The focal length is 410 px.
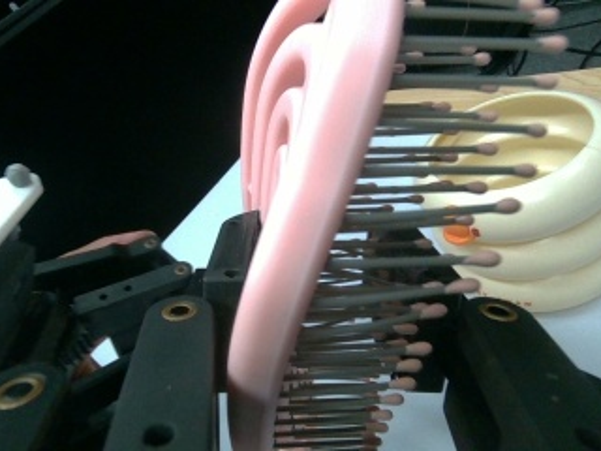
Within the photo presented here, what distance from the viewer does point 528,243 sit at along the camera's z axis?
0.691 feet

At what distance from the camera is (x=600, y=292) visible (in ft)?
0.757

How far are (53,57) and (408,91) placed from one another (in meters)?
0.857

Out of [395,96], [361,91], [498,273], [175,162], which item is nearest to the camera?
[361,91]

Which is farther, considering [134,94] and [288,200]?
[134,94]

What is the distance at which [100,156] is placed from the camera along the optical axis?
1.045 meters

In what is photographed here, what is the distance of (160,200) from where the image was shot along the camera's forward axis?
119.9 centimetres

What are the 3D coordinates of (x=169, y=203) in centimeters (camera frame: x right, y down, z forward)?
(-40.0, -6.6, 122.4)

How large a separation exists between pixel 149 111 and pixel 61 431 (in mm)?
1194

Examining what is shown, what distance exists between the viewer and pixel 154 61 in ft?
3.641

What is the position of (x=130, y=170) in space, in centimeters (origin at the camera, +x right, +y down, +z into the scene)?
(-47.6, -15.5, 111.1)

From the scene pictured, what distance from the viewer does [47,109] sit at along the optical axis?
94.1 centimetres

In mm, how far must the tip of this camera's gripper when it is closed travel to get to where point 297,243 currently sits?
58

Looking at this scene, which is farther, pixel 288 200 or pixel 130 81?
pixel 130 81

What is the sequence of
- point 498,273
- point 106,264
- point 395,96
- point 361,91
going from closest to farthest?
1. point 361,91
2. point 106,264
3. point 498,273
4. point 395,96

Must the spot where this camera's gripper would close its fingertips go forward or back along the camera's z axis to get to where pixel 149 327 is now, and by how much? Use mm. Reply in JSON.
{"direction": "back", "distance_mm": 46}

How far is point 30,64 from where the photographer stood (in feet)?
2.962

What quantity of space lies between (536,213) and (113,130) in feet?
3.563

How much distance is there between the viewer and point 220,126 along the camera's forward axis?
131.0 centimetres

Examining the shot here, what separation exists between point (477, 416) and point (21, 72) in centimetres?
113.0

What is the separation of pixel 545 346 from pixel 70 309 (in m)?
0.155

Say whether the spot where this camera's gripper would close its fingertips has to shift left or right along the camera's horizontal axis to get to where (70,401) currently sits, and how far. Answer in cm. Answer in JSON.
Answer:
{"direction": "left", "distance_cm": 3.5}

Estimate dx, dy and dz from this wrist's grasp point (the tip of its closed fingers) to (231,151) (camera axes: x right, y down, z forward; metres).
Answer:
(-0.234, -0.257, 1.253)

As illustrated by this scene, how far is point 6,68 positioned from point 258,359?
110.7cm

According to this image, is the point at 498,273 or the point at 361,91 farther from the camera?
the point at 498,273

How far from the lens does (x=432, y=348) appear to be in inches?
3.14

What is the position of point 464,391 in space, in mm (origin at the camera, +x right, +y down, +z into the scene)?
(28, 29, 73)
